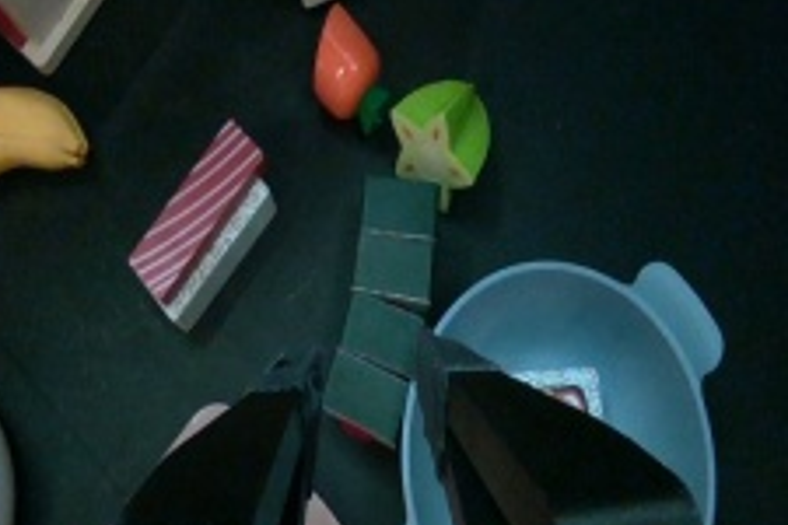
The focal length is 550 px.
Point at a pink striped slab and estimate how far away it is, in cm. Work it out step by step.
Position in the image: (204, 218)
Edge pixels: (176, 196), (219, 226)
Apparent size = √((219 − 176)² + (226 − 196)²) = 52 px
Real size ≈ 2.7 cm
Depth = focal length × real size ÷ apparent size = 550 × 2.7 ÷ 52 = 28.6 cm
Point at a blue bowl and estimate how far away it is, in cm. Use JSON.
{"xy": [649, 411], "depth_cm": 23.9}
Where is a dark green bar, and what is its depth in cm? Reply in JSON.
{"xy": [390, 281], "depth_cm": 25.7}
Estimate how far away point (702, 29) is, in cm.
30.7
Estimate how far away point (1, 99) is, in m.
0.310
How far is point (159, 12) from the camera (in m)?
0.351
